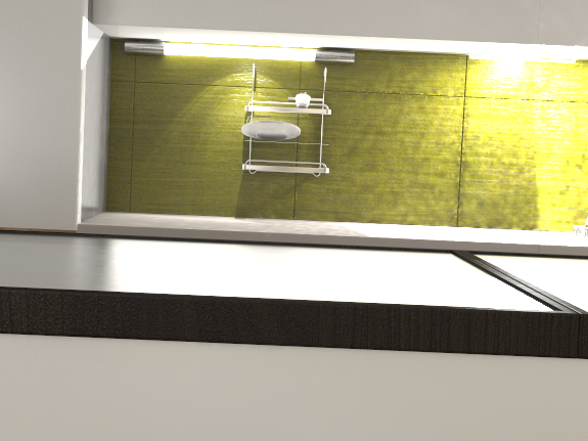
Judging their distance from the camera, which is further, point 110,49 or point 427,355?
point 110,49

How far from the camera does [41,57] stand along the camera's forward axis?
7.74 feet

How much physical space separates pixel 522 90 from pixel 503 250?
67 cm

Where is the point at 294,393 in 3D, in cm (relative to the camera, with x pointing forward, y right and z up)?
(108, 0, -21)

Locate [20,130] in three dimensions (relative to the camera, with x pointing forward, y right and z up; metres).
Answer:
(2.37, -0.72, 0.24)

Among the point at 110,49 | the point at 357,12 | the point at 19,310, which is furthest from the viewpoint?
the point at 110,49

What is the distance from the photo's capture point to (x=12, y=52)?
2.36m

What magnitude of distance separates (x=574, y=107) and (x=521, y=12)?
1.63 feet

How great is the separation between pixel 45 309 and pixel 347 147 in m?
1.91

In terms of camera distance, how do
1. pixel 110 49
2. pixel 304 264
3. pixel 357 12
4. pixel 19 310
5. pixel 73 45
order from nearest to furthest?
pixel 19 310 < pixel 304 264 < pixel 73 45 < pixel 357 12 < pixel 110 49

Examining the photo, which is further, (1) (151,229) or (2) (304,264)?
(1) (151,229)

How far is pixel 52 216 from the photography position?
2394 mm

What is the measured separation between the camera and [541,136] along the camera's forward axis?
2.90 meters

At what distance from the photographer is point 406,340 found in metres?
1.08

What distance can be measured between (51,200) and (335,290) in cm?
139

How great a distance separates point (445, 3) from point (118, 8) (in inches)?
35.7

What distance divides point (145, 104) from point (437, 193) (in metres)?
0.97

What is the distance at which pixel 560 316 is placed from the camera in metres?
1.08

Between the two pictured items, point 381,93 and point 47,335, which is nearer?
point 47,335

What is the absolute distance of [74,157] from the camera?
2.38 m

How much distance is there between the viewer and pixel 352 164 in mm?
2882

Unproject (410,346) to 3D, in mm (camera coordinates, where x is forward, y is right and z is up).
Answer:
(1078, 137, -148)

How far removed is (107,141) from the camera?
9.31ft
